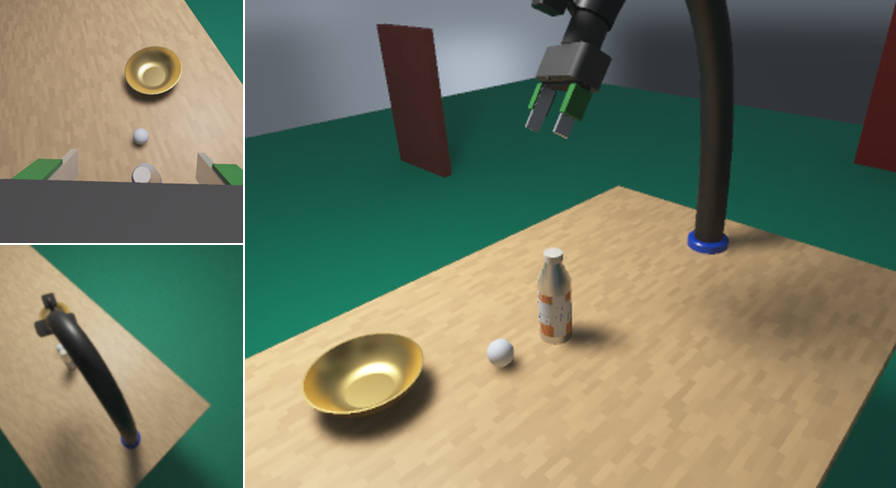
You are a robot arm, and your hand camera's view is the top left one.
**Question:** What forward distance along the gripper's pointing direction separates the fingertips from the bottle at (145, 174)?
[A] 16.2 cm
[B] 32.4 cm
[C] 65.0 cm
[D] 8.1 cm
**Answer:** A

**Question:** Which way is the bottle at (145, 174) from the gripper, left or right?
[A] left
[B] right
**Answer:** B

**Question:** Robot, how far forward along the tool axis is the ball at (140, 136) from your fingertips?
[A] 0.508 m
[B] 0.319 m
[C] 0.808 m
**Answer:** B

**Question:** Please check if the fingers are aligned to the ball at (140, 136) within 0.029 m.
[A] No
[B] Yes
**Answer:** A

